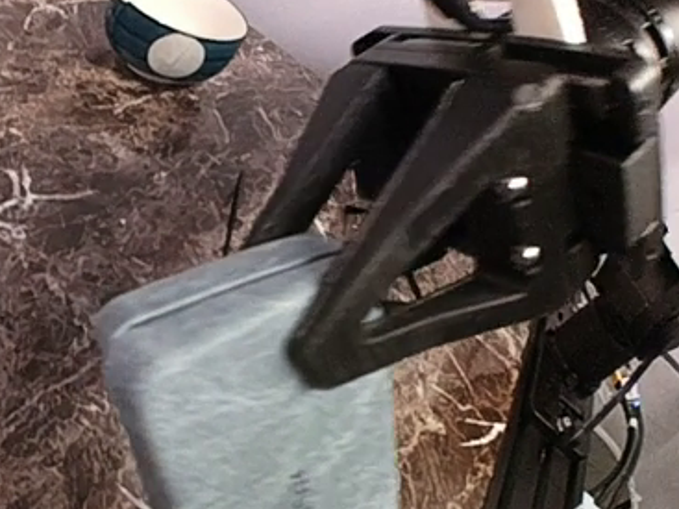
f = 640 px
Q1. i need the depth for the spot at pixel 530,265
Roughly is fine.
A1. approx. 155 millimetres

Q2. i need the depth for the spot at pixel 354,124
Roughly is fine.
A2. approx. 171 millimetres

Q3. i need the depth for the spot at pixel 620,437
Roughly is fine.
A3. approx. 511 millimetres

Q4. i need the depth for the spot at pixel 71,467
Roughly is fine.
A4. approx. 247 millimetres

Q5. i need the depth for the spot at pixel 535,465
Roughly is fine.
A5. approx. 429 millimetres

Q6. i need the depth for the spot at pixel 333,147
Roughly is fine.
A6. approx. 169 millimetres

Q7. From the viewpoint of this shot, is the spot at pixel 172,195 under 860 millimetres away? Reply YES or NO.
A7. YES

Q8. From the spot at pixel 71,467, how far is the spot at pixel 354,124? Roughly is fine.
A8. approx. 190 millimetres

